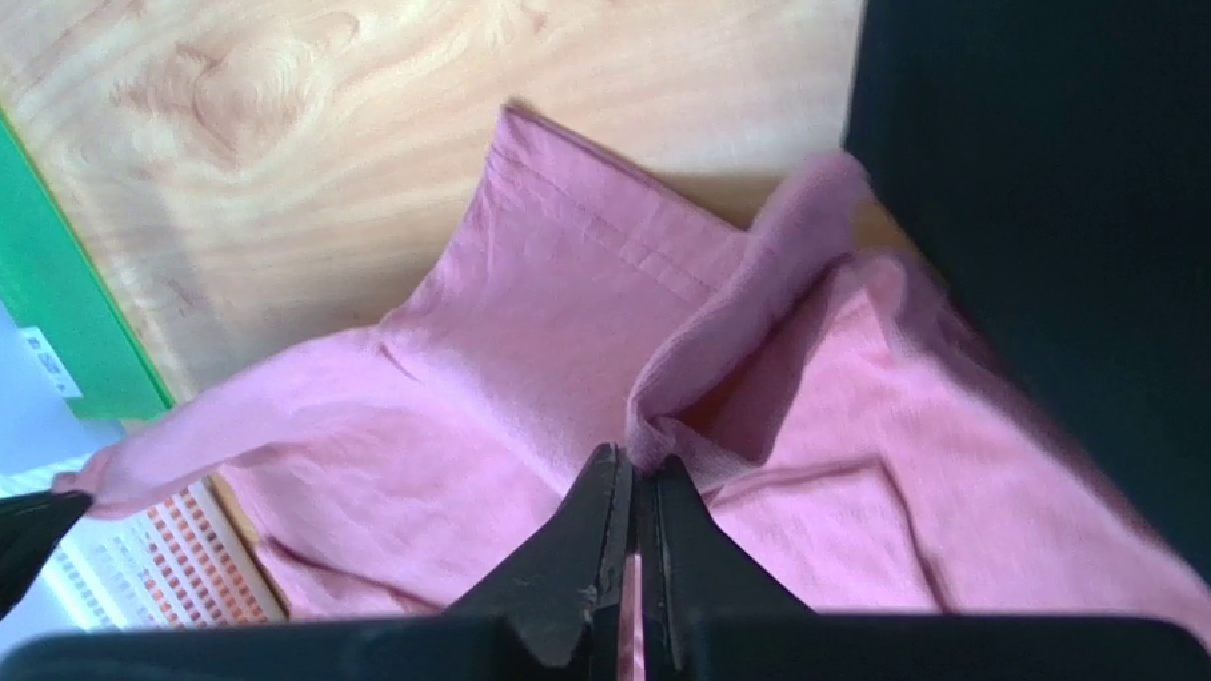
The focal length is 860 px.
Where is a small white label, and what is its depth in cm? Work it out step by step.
Location: (35, 339)
Endpoints: (26, 326), (74, 397)
Span in pixels = √((74 - 26)² + (397 - 326)²) = 86 px
Actual span ≈ 7.4 cm
Distance from the camera = focal length · actual span / span in pixels = 860 · 7.4 / 86 = 74.0 cm
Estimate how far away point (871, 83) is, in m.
0.195
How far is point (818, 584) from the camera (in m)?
0.273
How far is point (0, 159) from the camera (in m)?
0.595
